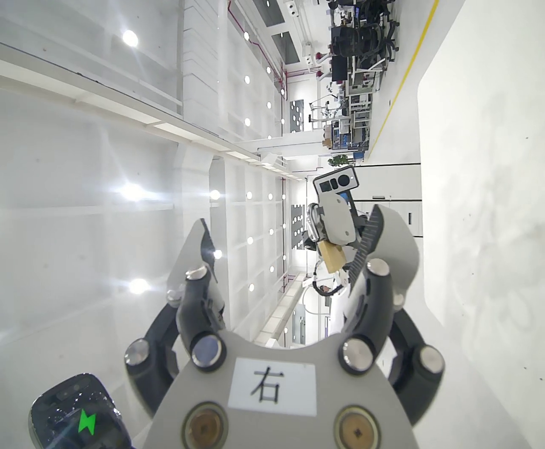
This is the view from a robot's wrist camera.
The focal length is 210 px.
As far as I can tell, the surface at [67, 270] is 8 feet from the camera.
Relative to the camera, the surface at [66, 235] sits at a depth of 8 feet.
Of the surface at [164, 158] and the surface at [102, 126], the one farther from the camera is the surface at [164, 158].
